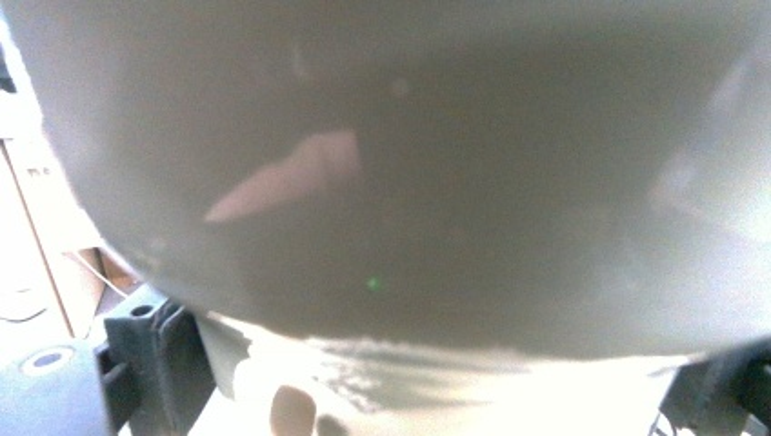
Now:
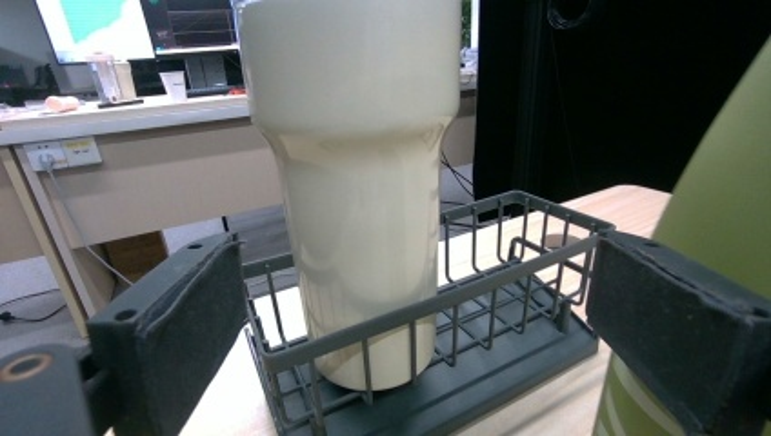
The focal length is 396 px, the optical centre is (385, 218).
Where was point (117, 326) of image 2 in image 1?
on the gripper
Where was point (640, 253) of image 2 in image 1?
on the gripper
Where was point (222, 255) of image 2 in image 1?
on the gripper
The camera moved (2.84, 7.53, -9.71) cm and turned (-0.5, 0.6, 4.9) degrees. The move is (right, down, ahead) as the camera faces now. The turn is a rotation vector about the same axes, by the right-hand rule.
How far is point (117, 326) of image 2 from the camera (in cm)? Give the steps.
Same point in image 1: it moves with the camera, so can't triangulate
Depth ~ 5.8 cm
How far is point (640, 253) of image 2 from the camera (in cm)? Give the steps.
Same point in image 1: it moves with the camera, so can't triangulate
Depth ~ 7.9 cm
